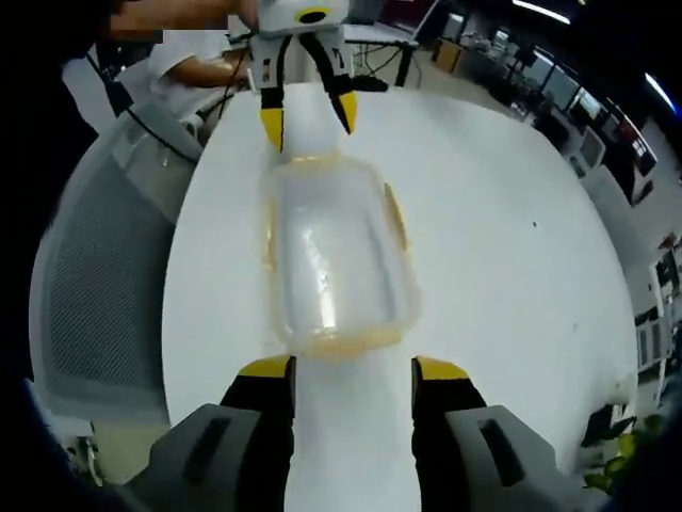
Prompt: Looking from the camera, how much further away is point (420, 154) than point (519, 341) (inches)?
Response: about 5.0 inches

Prompt: How far does point (490, 275) lie from the point of view of this shot (inches)?
Response: about 9.9 inches

Prompt: How far is point (501, 312) from point (420, 154) (inches)?
Response: about 10.9 inches

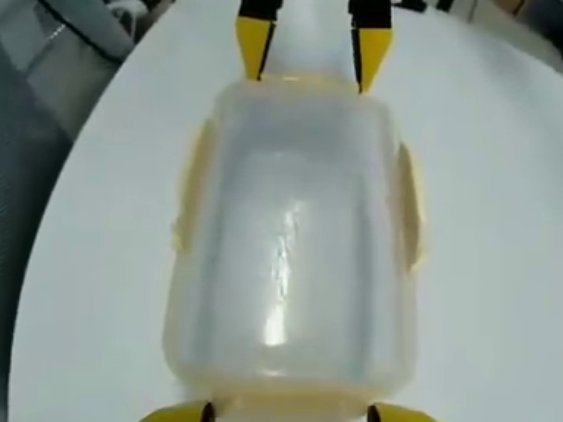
Prompt: Looking from the camera, how much further away is point (218, 25) than point (61, 136) (inches)?
Response: about 2.6 inches

Prompt: How far does point (121, 156) lie from the point of view of this shot (inches)?
Response: about 9.3 inches

Prompt: How far is point (61, 136) from point (391, 388) (inches)?
Response: about 15.2 inches

